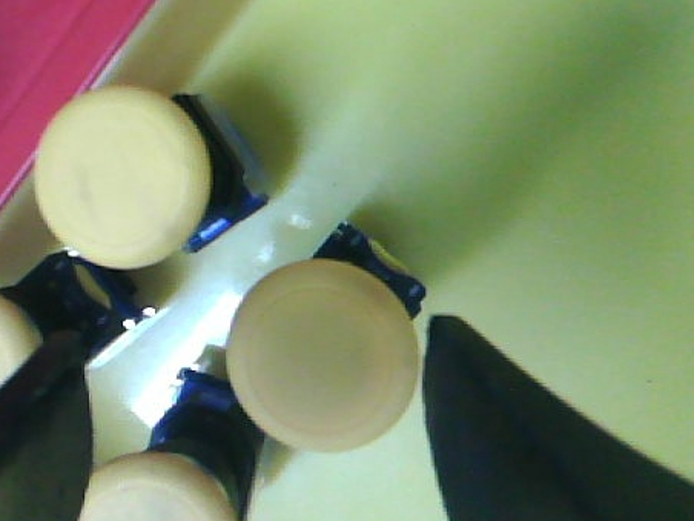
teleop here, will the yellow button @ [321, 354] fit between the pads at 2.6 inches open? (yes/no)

yes

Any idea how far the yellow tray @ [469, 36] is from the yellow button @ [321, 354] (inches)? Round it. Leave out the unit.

4

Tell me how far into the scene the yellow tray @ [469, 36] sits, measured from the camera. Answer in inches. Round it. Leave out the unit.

8

